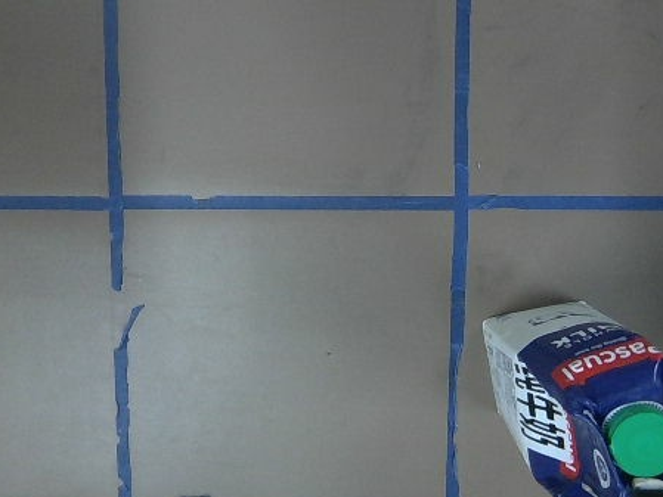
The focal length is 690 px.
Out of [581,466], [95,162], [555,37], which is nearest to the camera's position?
[581,466]

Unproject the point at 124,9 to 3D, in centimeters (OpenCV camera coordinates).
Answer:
(-13.9, -16.2, 47.4)

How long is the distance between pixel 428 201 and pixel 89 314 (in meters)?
0.255

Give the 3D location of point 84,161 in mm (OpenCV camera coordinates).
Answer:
(-171, -60, 488)

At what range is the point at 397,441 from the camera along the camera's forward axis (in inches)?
19.53

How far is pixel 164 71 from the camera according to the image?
0.477 m

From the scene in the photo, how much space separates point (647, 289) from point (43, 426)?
446 mm

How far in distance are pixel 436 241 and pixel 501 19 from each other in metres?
0.155

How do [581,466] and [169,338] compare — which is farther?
[169,338]

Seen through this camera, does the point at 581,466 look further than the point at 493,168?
No

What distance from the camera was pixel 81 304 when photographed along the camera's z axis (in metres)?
0.500

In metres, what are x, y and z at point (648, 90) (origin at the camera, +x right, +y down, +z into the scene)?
(0.215, -0.107, 0.458)

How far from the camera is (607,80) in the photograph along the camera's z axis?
45.9cm

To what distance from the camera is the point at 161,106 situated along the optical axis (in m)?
0.480

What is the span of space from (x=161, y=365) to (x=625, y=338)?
1.046 ft

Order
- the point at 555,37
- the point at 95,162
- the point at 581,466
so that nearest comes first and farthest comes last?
1. the point at 581,466
2. the point at 555,37
3. the point at 95,162

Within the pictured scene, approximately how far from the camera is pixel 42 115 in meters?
0.486

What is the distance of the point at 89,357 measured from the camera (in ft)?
1.652

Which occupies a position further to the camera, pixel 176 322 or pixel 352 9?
pixel 176 322

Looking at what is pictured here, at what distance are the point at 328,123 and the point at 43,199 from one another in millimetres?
207

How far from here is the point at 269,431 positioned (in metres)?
0.501

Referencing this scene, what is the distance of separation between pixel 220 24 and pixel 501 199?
22.6 cm

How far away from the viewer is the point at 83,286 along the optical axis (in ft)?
1.634
